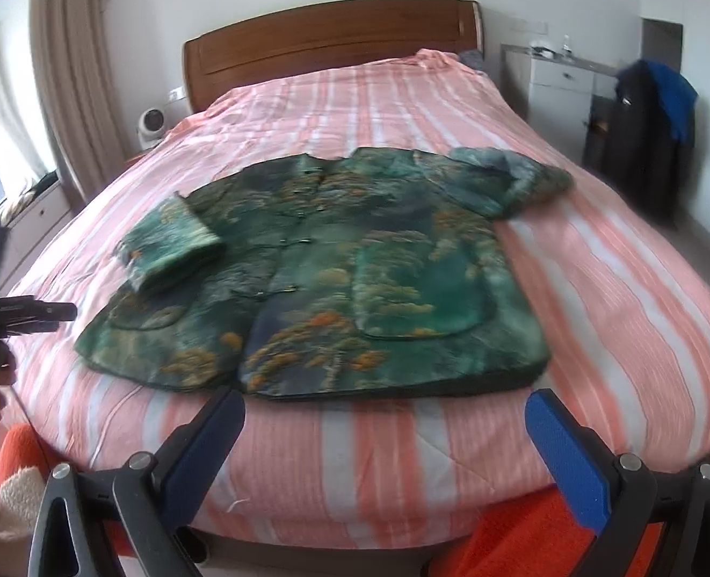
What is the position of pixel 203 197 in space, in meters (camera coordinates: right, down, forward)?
(-0.307, -0.183, 0.603)

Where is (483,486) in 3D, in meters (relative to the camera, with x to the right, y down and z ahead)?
(0.102, 0.161, 0.219)

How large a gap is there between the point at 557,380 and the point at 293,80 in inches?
74.60

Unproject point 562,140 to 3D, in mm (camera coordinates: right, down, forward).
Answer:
(1293, -945, 1635)

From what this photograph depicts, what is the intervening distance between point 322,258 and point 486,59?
2.272 m

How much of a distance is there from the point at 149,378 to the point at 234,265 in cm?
18.5

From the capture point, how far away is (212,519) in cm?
26.2

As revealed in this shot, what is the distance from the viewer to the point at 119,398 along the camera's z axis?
301 millimetres

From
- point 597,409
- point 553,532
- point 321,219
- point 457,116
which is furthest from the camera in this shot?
point 457,116

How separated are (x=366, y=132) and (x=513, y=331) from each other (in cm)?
86.8

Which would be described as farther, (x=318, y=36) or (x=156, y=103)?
(x=156, y=103)

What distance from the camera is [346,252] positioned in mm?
399

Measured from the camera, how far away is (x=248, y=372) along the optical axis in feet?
0.928

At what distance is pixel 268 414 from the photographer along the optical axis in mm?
276

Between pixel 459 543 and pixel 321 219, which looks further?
pixel 321 219

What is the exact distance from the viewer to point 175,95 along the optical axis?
1933mm

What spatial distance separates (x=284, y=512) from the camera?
0.783 feet

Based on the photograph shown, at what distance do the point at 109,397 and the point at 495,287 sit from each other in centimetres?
46.1

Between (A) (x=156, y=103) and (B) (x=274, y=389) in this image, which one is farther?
(A) (x=156, y=103)

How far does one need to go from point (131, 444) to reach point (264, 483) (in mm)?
167

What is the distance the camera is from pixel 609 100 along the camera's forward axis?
1.421 m

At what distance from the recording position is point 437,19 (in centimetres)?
151.7

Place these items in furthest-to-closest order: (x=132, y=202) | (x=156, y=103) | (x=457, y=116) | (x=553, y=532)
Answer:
(x=156, y=103) > (x=457, y=116) > (x=132, y=202) > (x=553, y=532)
